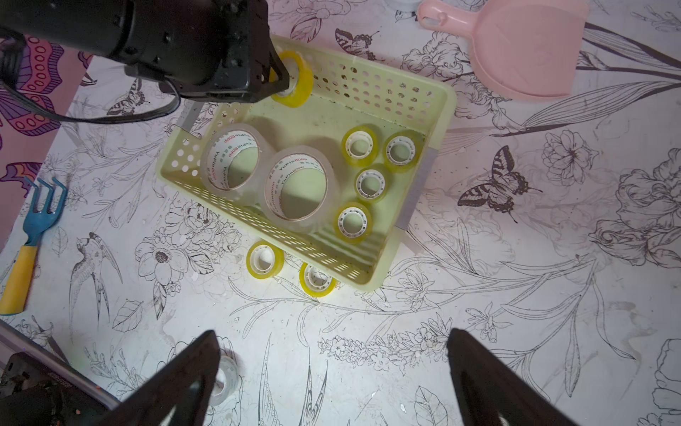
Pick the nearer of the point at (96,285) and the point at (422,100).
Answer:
The point at (422,100).
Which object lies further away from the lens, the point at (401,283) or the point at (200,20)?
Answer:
The point at (401,283).
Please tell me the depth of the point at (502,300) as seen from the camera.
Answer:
0.268 m.
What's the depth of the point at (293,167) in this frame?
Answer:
0.331 m.
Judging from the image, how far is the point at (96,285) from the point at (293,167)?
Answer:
0.359 m.
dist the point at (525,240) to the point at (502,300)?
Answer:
0.069 m.
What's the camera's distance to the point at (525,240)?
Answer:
0.275 m.
